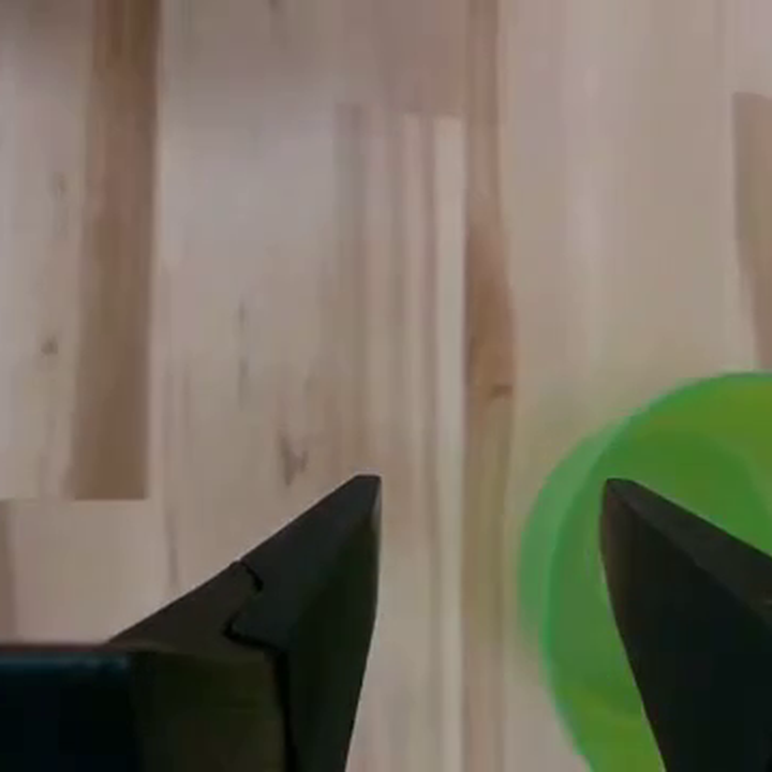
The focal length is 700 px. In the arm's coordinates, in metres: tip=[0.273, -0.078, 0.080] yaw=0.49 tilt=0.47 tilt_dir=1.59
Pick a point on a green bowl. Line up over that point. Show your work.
Green bowl: at (751, 447)
Where the gripper would land: (399, 479)
Error right in the picture ≈ 0.117 m
Error up in the picture ≈ 0.008 m
Picture right, in the arm's axes = (cos(yaw), sin(yaw)) = (cos(0.49), sin(0.49)) = (0.882, 0.471)
Picture up, in the arm's axes = (-sin(yaw), cos(yaw)) = (-0.471, 0.882)
Move = error right × picture right + error up × picture up = 0.117 × (0.882, 0.471) + 0.008 × (-0.471, 0.882) = (0.099, 0.062) m
New position = tip + move = (0.273, -0.078) + (0.099, 0.062) = (0.372, -0.016) m
Length of the move = √(0.099² + 0.062²) = 0.117 m
Already lined up (within 0.02 m)? 0.117 ≥ 0.02, so no
